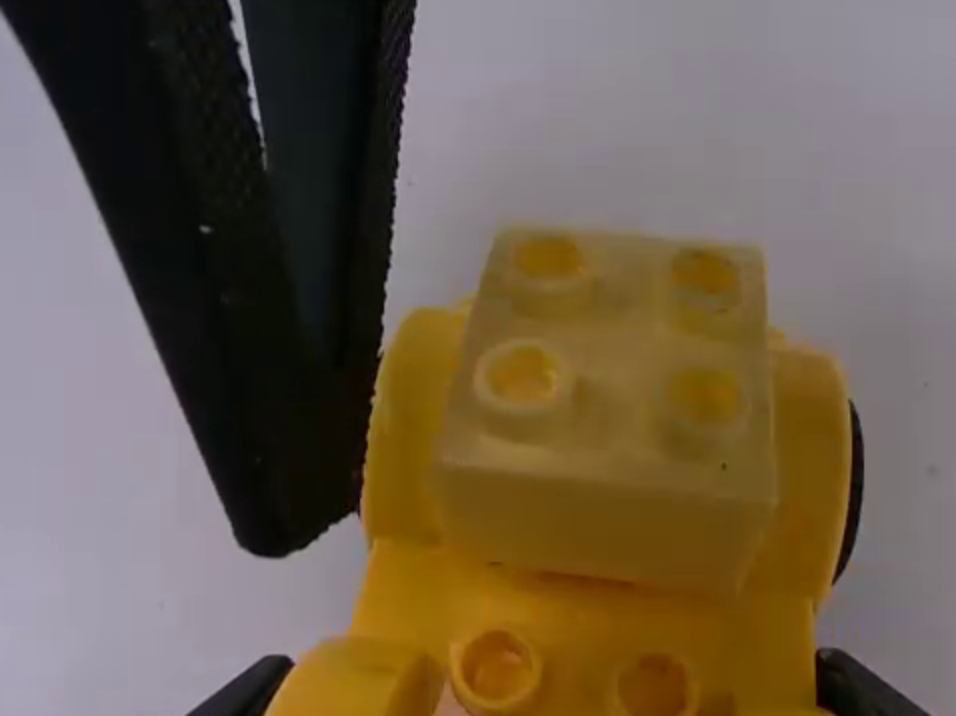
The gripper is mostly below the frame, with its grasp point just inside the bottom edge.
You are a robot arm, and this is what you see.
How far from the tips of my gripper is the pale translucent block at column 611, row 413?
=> Approx. 3.9 cm.
